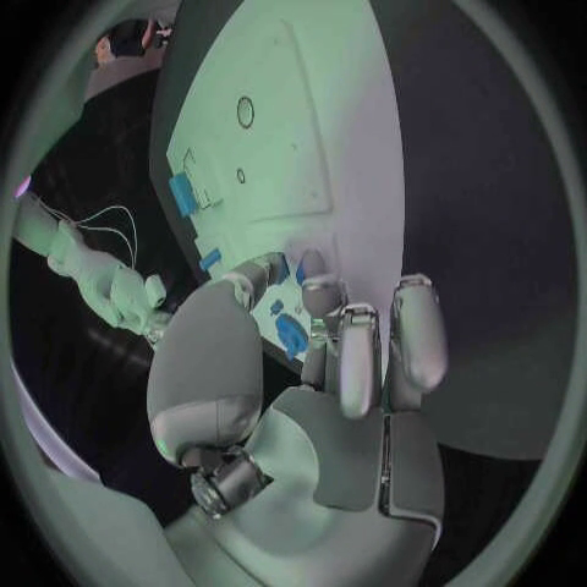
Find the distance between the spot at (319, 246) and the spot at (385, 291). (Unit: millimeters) 62
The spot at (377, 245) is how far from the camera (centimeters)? 10.9
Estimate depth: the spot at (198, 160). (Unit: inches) 6.5
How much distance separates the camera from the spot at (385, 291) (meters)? 0.122
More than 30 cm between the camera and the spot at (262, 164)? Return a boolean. false
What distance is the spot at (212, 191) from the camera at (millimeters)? 180
